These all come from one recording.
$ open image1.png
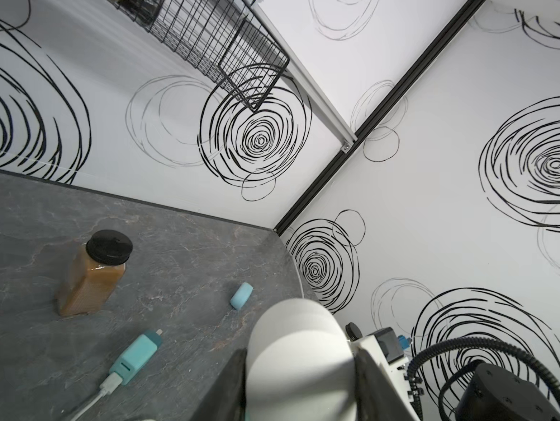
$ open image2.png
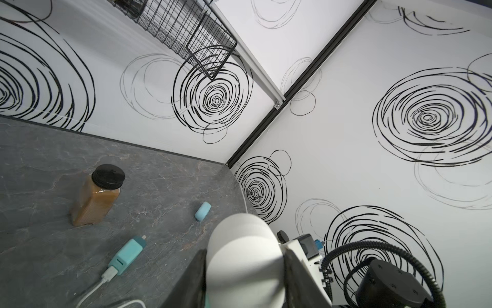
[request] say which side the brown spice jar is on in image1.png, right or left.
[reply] left
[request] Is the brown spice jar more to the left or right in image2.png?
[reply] left
